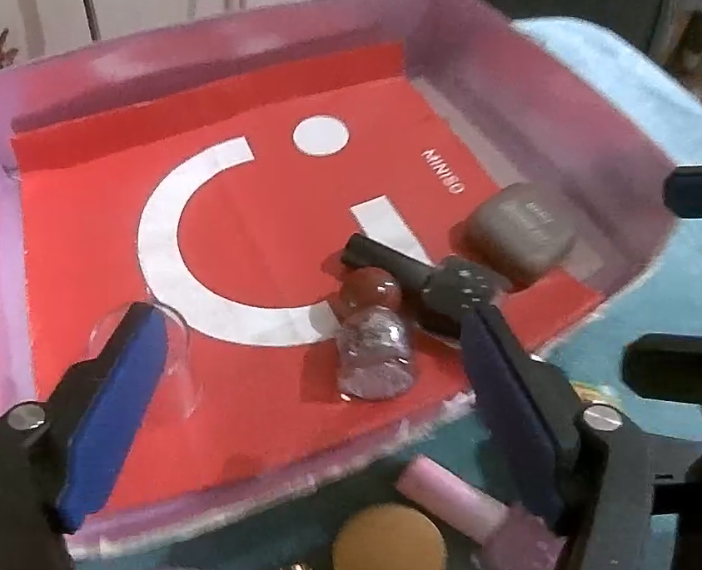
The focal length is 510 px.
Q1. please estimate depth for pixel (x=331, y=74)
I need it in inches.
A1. 11.9 in.

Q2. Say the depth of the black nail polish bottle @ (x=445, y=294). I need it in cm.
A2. About 21.6 cm from the camera.

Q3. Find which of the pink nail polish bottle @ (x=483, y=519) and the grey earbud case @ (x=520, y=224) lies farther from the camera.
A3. The grey earbud case is further away.

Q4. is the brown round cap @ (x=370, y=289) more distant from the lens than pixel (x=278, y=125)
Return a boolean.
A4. False

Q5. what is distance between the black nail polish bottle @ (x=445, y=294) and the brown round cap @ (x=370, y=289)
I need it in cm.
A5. That's roughly 3.3 cm.

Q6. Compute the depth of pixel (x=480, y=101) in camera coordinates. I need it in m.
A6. Somewhere near 0.322 m.

